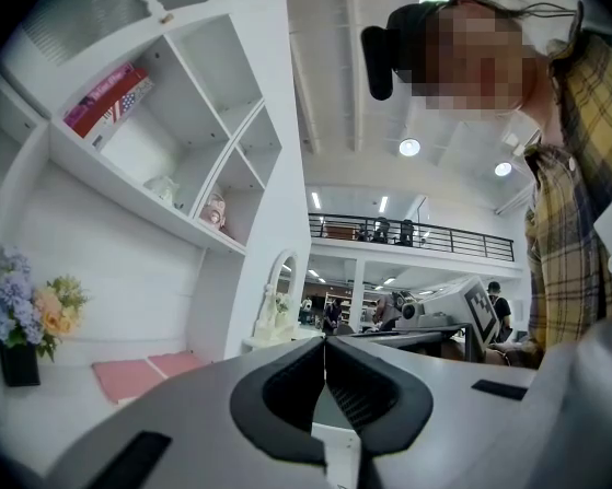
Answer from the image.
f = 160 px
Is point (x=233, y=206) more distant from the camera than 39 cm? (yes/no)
yes

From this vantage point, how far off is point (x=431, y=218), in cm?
about 402.0 cm

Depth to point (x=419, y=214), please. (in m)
about 4.434 m

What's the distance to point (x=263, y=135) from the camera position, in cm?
about 77.3 cm

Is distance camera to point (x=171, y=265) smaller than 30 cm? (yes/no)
no

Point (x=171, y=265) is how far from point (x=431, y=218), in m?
about 5.484 m

